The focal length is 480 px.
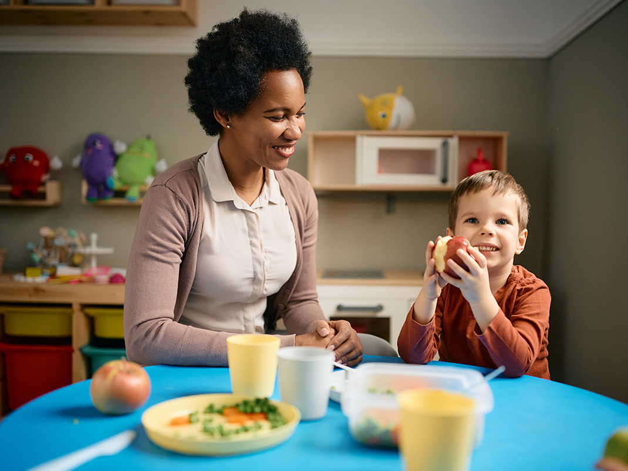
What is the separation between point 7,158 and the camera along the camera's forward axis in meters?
3.03

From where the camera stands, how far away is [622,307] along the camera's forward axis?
2029 mm

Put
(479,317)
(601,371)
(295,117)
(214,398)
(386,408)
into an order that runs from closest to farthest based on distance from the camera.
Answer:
(386,408) < (214,398) < (479,317) < (295,117) < (601,371)

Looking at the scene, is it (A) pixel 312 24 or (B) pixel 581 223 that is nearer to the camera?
(B) pixel 581 223

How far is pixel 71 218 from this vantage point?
318 centimetres

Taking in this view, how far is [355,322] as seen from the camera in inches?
106

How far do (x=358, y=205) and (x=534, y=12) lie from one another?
1.61 metres

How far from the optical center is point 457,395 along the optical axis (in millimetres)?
516

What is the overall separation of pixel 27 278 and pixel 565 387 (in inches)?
107

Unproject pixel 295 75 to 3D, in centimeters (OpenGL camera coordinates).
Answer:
(-5, 43, -129)

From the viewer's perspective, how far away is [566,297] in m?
2.60

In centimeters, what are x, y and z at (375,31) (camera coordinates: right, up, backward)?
(39, 130, -308)

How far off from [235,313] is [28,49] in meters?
2.80

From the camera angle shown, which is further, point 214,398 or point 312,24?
point 312,24

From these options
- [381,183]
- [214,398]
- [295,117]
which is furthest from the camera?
[381,183]

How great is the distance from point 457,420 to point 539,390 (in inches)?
20.1

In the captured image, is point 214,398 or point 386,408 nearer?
point 386,408

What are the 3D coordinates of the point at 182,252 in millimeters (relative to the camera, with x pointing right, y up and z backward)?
(-327, -43, -1213)

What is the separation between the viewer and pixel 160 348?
3.35ft

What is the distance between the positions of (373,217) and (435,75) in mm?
984

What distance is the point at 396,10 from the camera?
306 centimetres

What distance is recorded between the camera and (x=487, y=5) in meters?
3.00

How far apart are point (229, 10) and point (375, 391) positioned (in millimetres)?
3017
